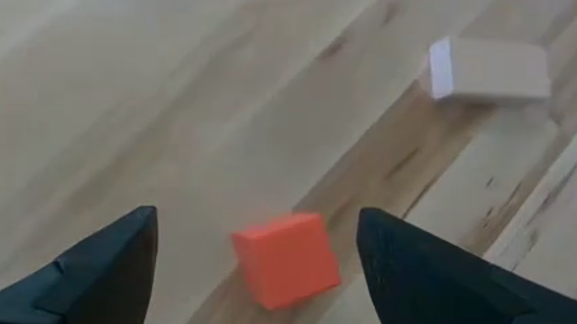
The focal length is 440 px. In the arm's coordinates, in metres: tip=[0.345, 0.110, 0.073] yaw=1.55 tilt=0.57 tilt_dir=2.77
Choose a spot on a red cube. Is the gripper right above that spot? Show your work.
Red cube: pixel (284, 260)
Where the gripper would land: (208, 232)
Gap right in the picture ≈ 0.025 m
Gap up in the picture ≈ -0.010 m
Picture right, in the arm's axes = (cos(yaw), sin(yaw)) = (cos(1.55), sin(1.55)) = (0.021, 1.000)
Picture up, in the arm's axes = (-sin(yaw), cos(yaw)) = (-1.000, 0.021)
Move = gap right * picture right + gap up * picture up = 0.025 * (0.021, 1.000) + (-0.010) * (-1.000, 0.021) = (0.011, 0.025) m
New position = tip + move = (0.345, 0.110) + (0.011, 0.025) = (0.356, 0.135) m
Length of the move = sqrt(0.011^2 + 0.025^2) = 0.027 m
Lined up (within 0.02 m)? 0.027 >= 0.02, so no
